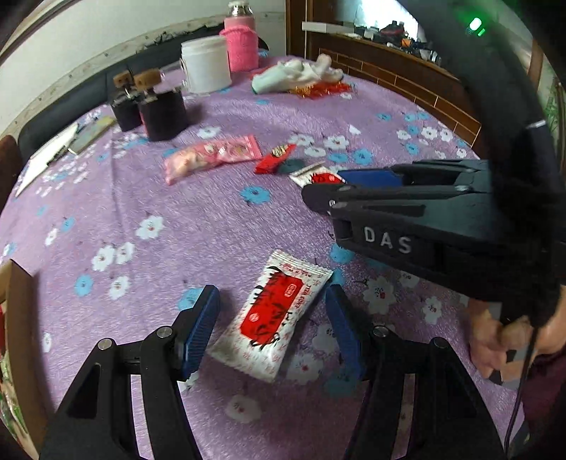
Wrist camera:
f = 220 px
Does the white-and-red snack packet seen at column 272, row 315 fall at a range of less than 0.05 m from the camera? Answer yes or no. No.
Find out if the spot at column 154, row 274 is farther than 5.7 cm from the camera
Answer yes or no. Yes.
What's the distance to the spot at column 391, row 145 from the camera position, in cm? Maybe 21.3 cm.
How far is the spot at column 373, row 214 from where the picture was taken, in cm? The spot at column 373, row 214 sits about 6.6 cm away.
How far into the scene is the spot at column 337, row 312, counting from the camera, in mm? Roughly 94 mm.
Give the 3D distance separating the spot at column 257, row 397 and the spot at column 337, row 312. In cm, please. roughly 6.2 cm
